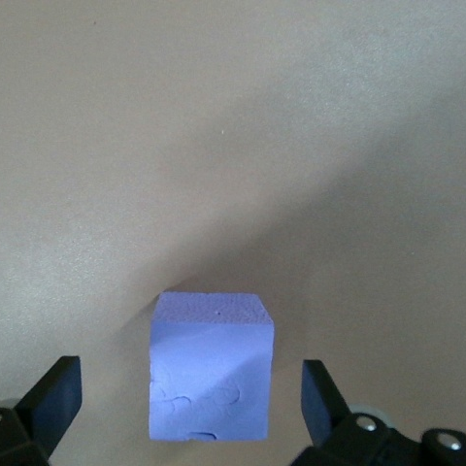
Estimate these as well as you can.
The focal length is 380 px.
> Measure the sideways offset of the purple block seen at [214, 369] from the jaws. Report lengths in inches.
right by 0.4 in
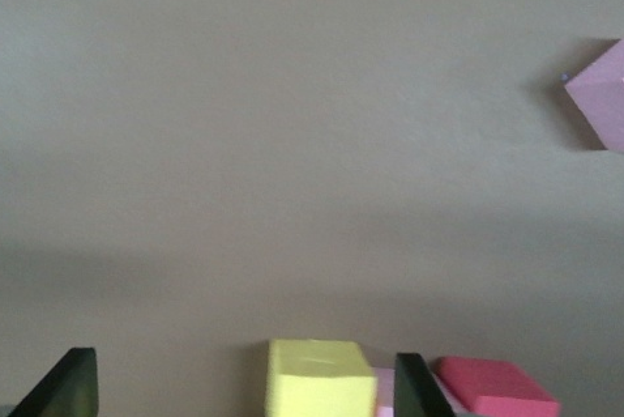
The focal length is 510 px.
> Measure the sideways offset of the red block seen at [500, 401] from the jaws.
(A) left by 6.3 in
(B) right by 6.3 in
B
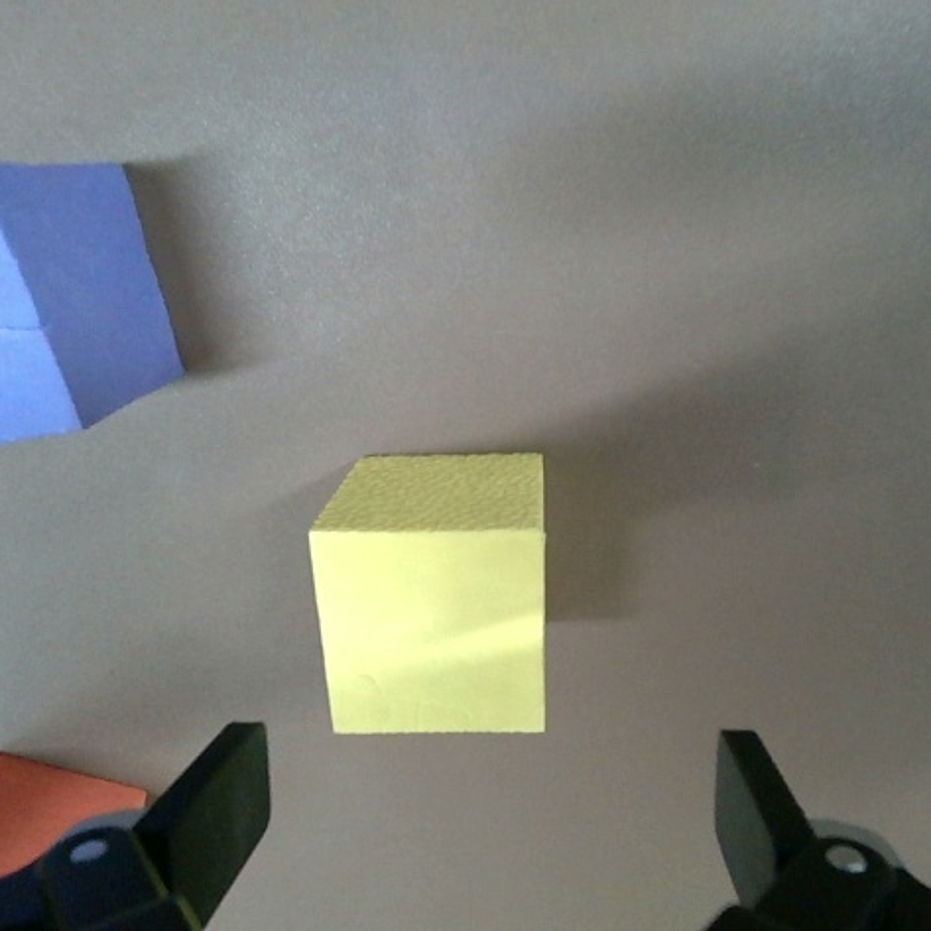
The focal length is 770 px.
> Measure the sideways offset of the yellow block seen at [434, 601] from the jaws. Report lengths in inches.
left by 0.7 in
